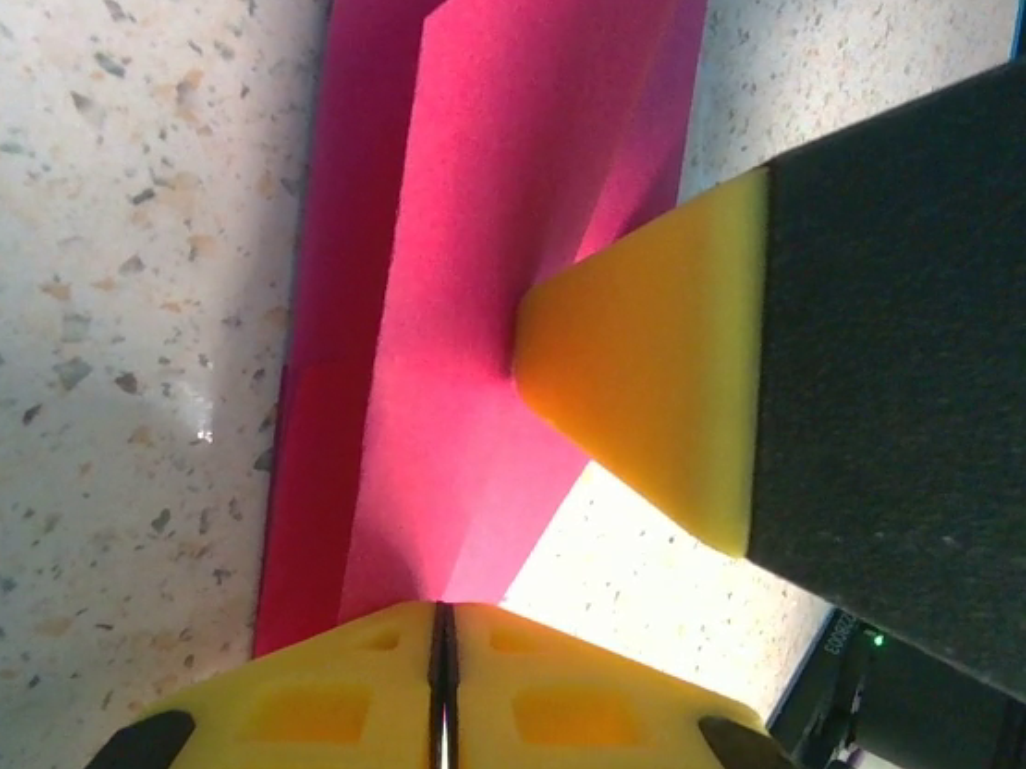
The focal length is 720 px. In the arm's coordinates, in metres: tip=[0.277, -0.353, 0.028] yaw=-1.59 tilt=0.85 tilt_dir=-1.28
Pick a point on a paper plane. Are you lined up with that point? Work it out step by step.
Paper plane: at (531, 207)
Going straight down, the gripper lands at: (401, 612)
Error right in the image ≈ 0.019 m
Error up in the image ≈ 0.054 m
Image right, in the arm's axes = (cos(yaw), sin(yaw)) = (cos(-1.59), sin(-1.59)) = (-0.019, -1.000)
Image up, in the arm's axes = (-sin(yaw), cos(yaw)) = (1.000, -0.019)
Move = error right · image right + error up · image up = 0.019 · (-0.019, -1.000) + 0.054 · (1.000, -0.019) = (0.054, -0.020) m
New position = tip + move = (0.277, -0.353) + (0.054, -0.020) = (0.331, -0.373) m
Distance to move = √(0.054² + (-0.020)²) = 0.058 m
Lined up (within 0.02 m)? 0.058 ≥ 0.02, so no
